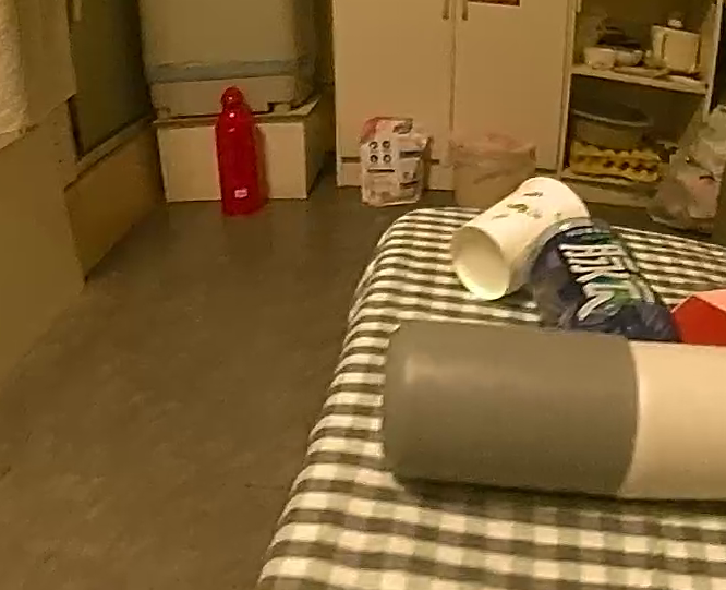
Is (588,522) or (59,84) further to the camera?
(59,84)

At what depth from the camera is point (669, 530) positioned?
0.262 meters

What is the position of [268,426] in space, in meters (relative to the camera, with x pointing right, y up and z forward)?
(-0.160, -0.222, 1.115)

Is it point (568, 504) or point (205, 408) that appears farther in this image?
point (205, 408)

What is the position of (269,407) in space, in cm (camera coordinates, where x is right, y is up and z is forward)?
(-16.4, -19.6, 116.4)

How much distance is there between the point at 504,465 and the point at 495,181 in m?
1.666

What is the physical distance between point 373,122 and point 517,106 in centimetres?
44.2

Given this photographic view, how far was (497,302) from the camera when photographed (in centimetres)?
44.1

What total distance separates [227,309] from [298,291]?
169 mm

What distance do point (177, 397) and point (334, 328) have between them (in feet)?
1.213

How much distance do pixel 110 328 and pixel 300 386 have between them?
49.7 centimetres

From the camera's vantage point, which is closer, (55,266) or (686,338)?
(686,338)

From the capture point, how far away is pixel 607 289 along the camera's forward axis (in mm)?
323

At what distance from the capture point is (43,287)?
1.414 meters

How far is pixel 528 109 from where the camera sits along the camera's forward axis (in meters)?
1.994

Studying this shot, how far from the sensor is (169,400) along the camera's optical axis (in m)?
1.179

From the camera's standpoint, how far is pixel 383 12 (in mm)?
1908

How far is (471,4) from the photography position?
1.872 meters

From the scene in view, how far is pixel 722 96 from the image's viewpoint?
1.958 m

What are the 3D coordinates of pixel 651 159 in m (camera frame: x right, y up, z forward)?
(0.946, 0.491, 2.075)

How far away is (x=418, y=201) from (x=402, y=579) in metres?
1.856

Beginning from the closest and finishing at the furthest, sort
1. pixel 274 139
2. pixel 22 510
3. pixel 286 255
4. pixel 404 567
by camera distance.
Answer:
pixel 404 567 < pixel 22 510 < pixel 286 255 < pixel 274 139

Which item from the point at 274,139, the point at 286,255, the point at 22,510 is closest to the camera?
the point at 22,510
